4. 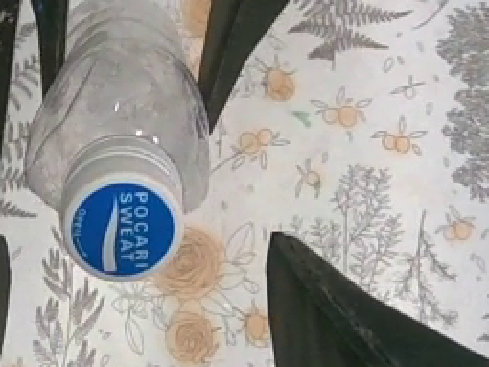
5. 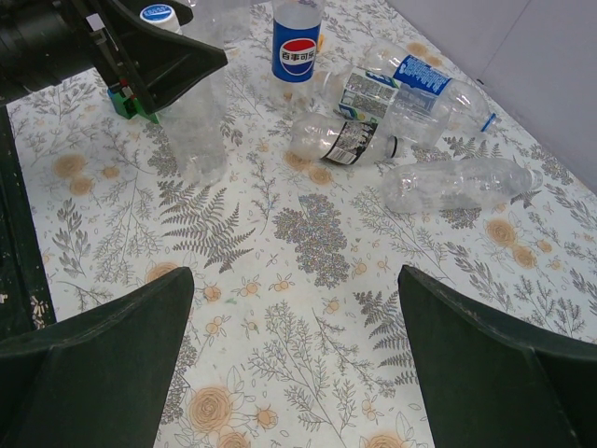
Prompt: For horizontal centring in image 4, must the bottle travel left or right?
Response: Right.

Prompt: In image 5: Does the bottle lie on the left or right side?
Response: Right.

